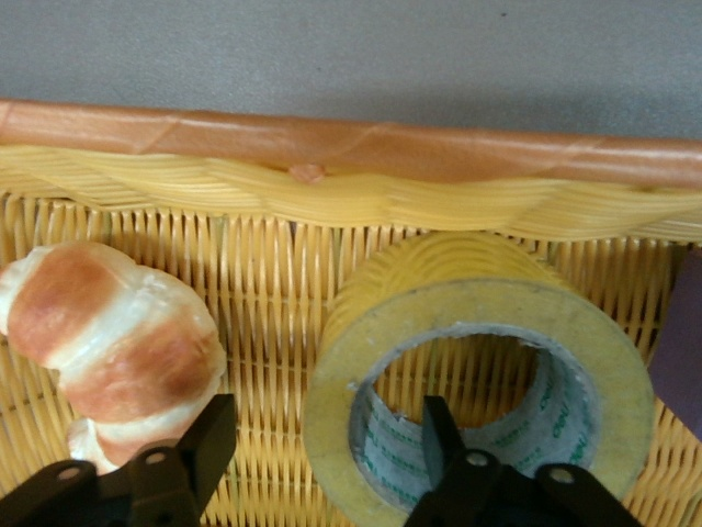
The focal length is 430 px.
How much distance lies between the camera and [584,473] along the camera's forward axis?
0.338ft

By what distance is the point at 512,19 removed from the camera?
144 mm

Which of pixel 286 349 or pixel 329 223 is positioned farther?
pixel 286 349

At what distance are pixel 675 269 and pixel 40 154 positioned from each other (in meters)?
0.215

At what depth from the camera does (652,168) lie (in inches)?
3.78

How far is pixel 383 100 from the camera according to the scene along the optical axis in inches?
6.07

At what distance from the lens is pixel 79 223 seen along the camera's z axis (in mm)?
167

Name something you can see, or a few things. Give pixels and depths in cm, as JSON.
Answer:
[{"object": "tape", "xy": [598, 362], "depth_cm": 12.5}, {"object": "croissant", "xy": [110, 342], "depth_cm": 13.5}]

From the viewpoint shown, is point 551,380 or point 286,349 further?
point 286,349

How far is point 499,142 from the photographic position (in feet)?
0.317

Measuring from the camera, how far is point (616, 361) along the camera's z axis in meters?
0.125

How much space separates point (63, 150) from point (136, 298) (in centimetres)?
5.2

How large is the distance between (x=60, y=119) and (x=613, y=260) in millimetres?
184

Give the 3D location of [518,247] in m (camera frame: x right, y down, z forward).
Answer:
(0.061, -0.008, 0.158)

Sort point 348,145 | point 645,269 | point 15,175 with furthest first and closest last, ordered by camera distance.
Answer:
point 645,269, point 15,175, point 348,145

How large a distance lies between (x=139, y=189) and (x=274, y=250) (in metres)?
0.053

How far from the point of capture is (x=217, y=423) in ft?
0.449

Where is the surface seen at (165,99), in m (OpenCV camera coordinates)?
(-0.071, -0.063, 0.158)
